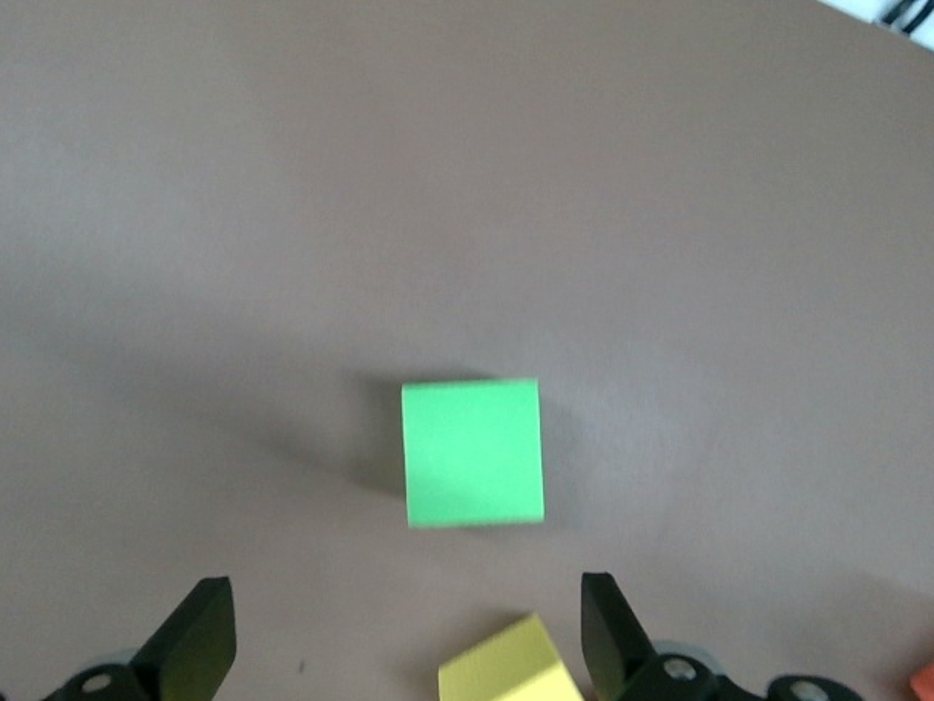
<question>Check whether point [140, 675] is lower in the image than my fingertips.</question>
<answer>yes</answer>
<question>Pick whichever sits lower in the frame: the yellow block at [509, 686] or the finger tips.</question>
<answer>the yellow block at [509, 686]</answer>
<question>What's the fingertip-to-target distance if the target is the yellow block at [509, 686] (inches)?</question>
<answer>5.4</answer>
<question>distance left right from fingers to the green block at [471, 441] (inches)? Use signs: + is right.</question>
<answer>0.9</answer>
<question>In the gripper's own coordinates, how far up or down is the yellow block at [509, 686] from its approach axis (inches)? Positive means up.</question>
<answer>-3.7</answer>
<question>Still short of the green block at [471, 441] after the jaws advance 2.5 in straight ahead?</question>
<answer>yes</answer>
